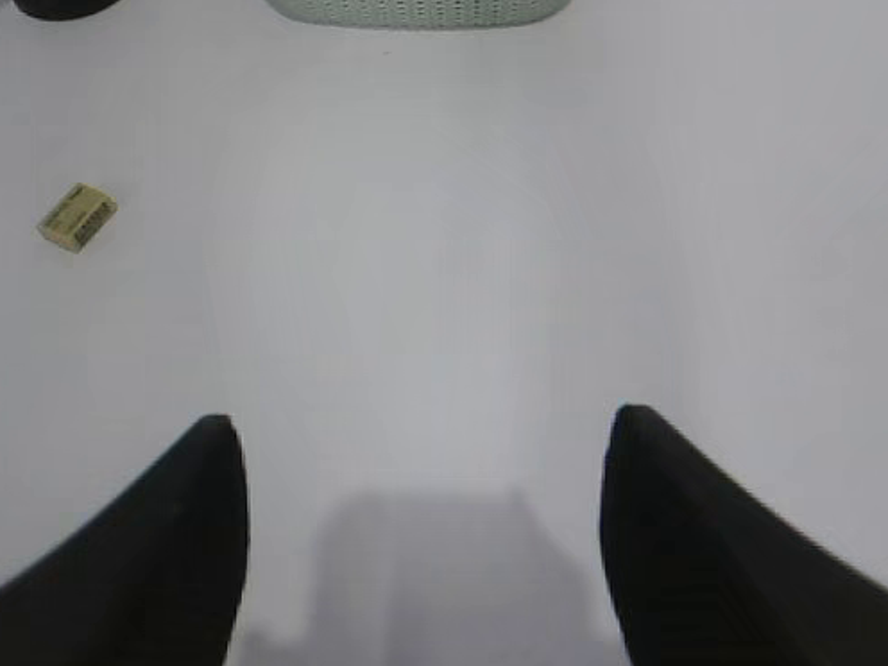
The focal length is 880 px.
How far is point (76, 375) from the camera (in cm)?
38.3
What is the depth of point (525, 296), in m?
0.39
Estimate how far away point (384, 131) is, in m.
0.45
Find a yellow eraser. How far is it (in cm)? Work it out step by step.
Location: (86, 208)
Endpoints: (54, 243), (102, 192)
Span in the image = √((102 − 54)² + (243 − 192)²) = 70 px
Actual span ≈ 3.3 cm
Distance from the camera = focal length × actual span / span in the image = 880 × 3.3 / 70 = 41.5 cm
